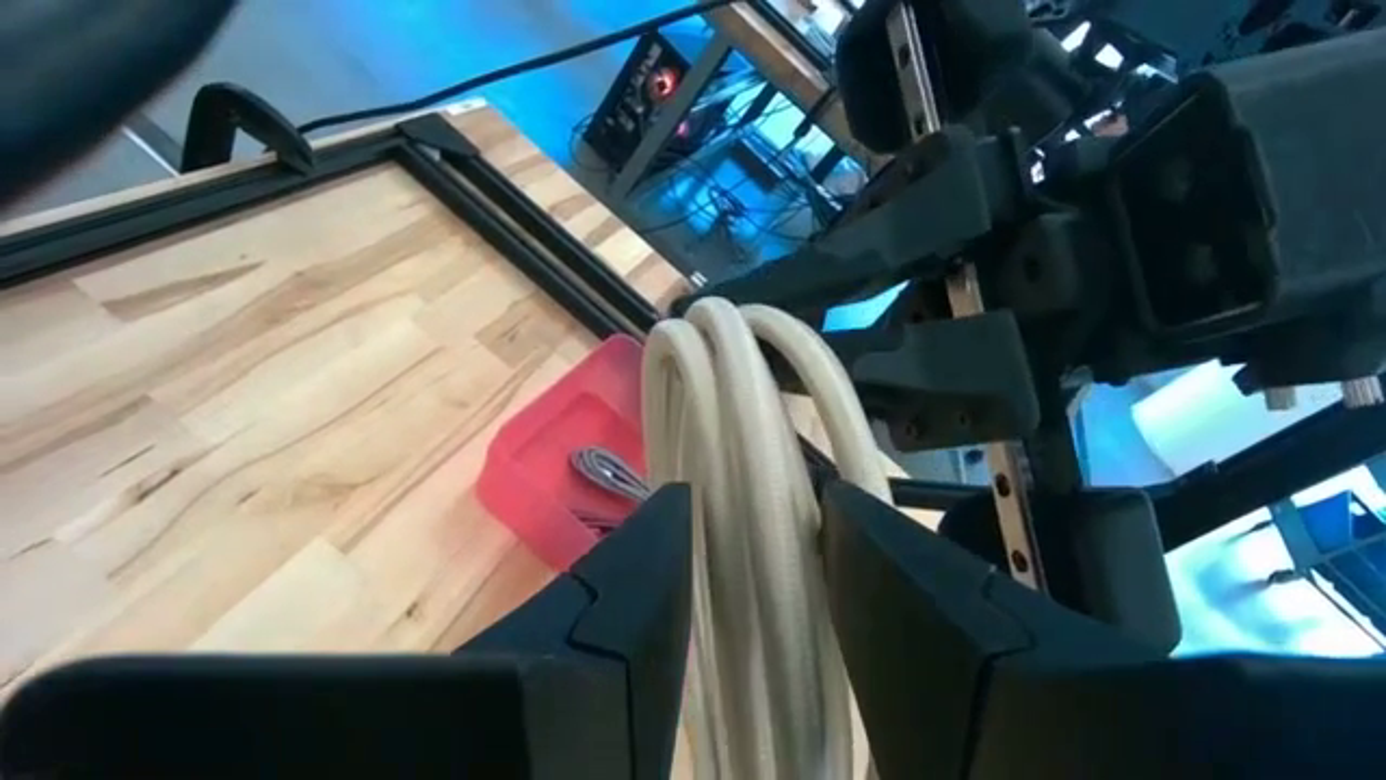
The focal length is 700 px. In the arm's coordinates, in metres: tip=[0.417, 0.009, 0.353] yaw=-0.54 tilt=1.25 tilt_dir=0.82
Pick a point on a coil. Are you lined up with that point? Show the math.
Coil: at (737, 391)
Where the gripper would land, going straight down: (762, 519)
Error right in the image ≈ -0.009 m
Error up in the image ≈ 0.018 m
Image right, in the arm's axes = (cos(yaw), sin(yaw)) = (cos(-0.54), sin(-0.54)) = (0.858, -0.514)
Image up, in the arm's axes = (-sin(yaw), cos(yaw)) = (0.514, 0.858)
Move = error right * image right + error up * image up = -0.009 * (0.858, -0.514) + 0.018 * (0.514, 0.858) = (0.002, 0.020) m
New position = tip + move = (0.417, 0.009) + (0.002, 0.020) = (0.419, 0.029) m
Distance to move = sqrt(0.002^2 + 0.020^2) = 0.02010 m
Lined up (within 0.02 m)? 0.02010 >= 0.02, so no
